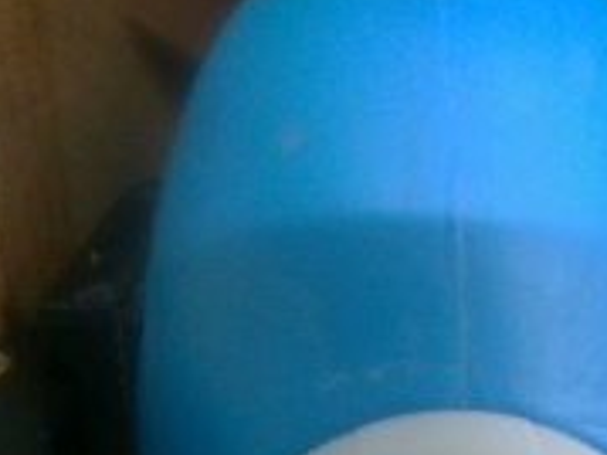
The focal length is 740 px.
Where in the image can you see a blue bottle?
[435, 225]

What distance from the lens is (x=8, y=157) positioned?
6.4 cm

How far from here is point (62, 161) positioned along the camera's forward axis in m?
0.075

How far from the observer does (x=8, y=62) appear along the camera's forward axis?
76 millimetres

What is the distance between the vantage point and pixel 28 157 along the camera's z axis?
68mm

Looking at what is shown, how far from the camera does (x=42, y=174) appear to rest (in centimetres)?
7.1

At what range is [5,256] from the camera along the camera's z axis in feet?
0.214
